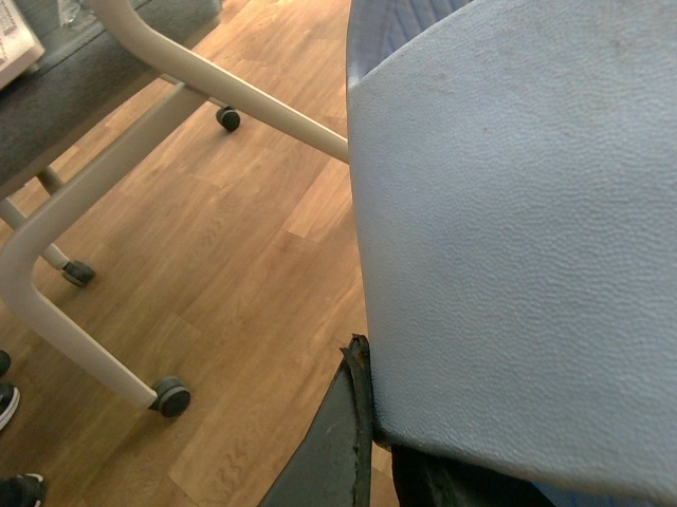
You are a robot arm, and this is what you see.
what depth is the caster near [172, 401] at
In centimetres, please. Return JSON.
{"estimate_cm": 66.9}
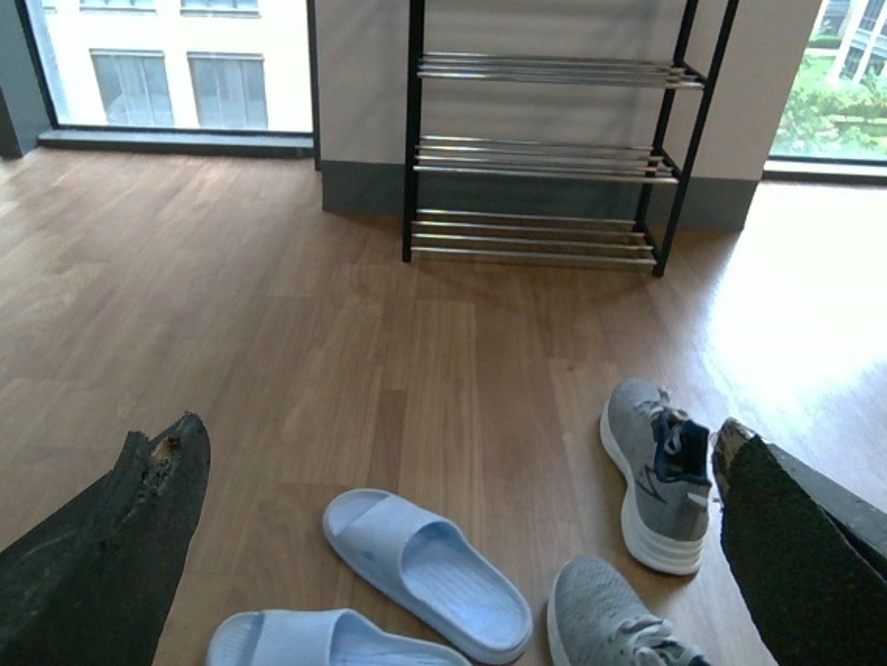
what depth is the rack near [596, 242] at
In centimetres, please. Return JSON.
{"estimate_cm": 128.8}
